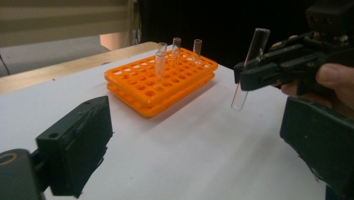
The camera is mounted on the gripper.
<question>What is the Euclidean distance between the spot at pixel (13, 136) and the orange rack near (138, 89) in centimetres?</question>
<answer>18.9cm.</answer>
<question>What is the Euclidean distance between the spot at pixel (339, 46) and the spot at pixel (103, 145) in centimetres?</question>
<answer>23.5cm.</answer>
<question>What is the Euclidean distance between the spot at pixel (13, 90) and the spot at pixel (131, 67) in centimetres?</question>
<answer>24.1cm.</answer>
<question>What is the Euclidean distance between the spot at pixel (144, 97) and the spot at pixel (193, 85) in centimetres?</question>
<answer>13.7cm.</answer>
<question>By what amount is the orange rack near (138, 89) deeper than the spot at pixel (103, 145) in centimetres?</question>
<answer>23.6cm.</answer>
